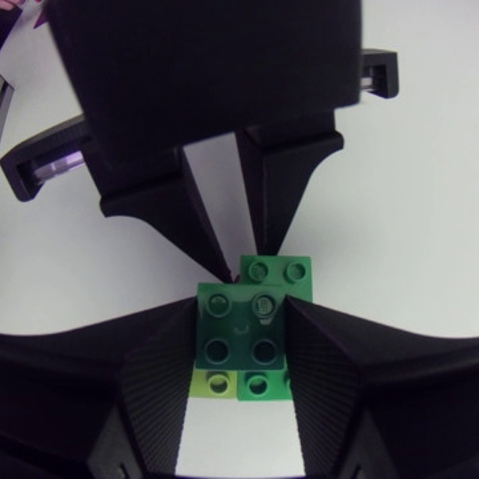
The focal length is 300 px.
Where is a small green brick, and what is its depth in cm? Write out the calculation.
Location: (285, 272)
Endpoints: (239, 276), (310, 279)
Span in the image = sqrt((310 - 239)^2 + (279 - 276)^2) = 71 px
Physical span ≈ 3.0 cm
Distance from the camera = focal length * physical span / span in the image = 300 * 3.0 / 71 = 12.7 cm
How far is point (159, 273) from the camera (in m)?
0.18
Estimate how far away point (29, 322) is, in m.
0.18
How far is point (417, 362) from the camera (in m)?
0.04
